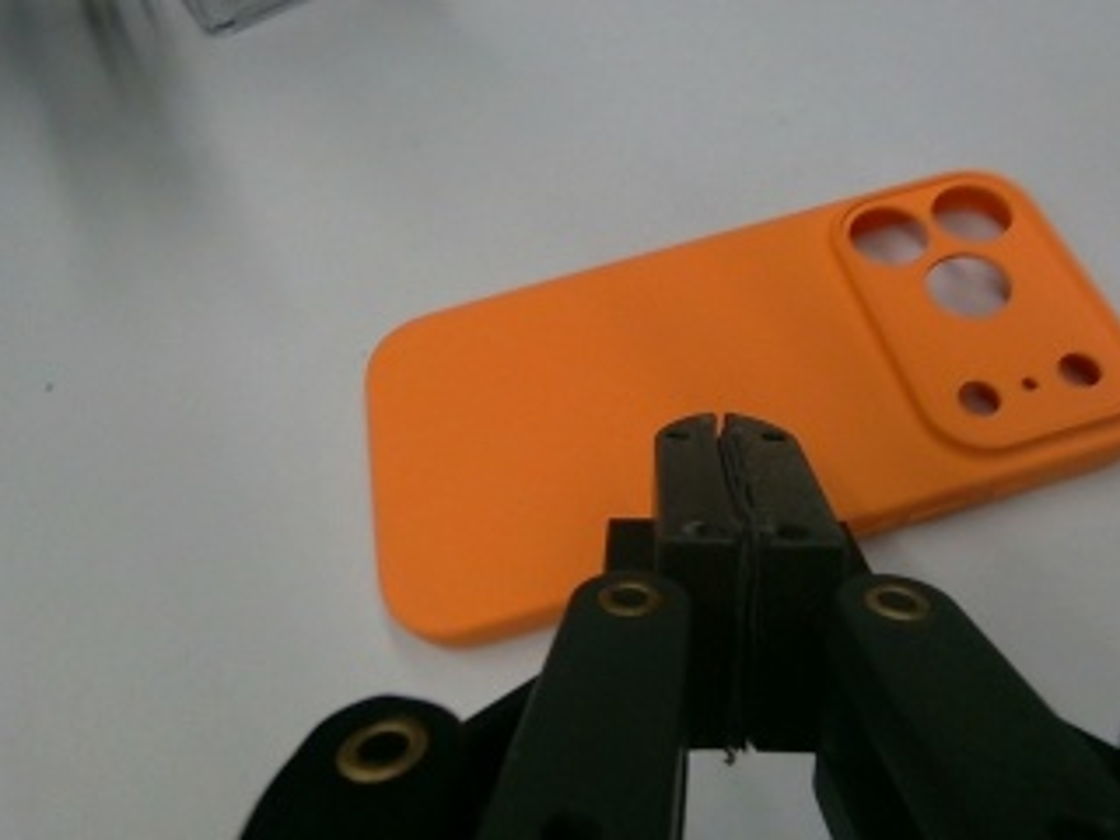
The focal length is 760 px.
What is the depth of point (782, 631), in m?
0.08
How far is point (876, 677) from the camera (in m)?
0.06
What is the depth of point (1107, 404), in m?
0.14
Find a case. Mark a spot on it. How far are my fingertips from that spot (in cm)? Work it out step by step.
Where the fingertips would meet: at (704, 478), depth ≈ 11.2 cm
Case: at (603, 404), depth ≈ 15.5 cm
Forward = object depth - fingertip depth = 15.5 - 11.2 = 4.3 cm
Right of the fingertips ≈ -1.7 cm
Down from the fingertips ≈ -1.2 cm
Total distance = √(forward² + right² + down²) = √(4.3² + (-1.7)² + (-1.2)²) = 4.8 cm
